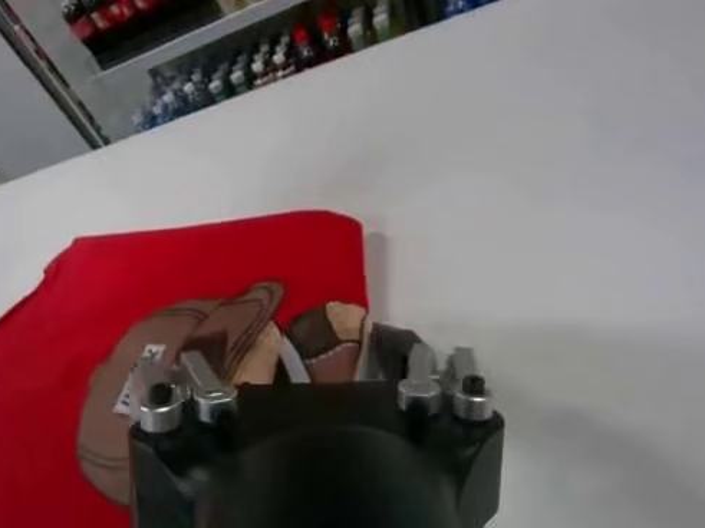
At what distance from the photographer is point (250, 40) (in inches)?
55.93

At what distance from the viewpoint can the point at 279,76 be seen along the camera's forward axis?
1253 mm

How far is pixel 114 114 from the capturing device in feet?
4.476

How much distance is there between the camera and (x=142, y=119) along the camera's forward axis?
4.506ft

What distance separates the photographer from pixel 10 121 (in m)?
2.006

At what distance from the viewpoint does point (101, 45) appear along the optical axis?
1.242 meters

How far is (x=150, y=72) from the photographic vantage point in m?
1.491

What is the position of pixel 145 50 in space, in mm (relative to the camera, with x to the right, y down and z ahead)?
(-561, -577, 1231)

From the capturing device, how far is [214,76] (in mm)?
1324

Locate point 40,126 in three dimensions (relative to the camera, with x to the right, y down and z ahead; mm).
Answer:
(-1413, -621, 2019)

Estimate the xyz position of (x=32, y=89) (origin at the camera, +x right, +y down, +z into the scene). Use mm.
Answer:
(-1369, -745, 1900)

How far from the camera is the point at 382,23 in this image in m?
1.198
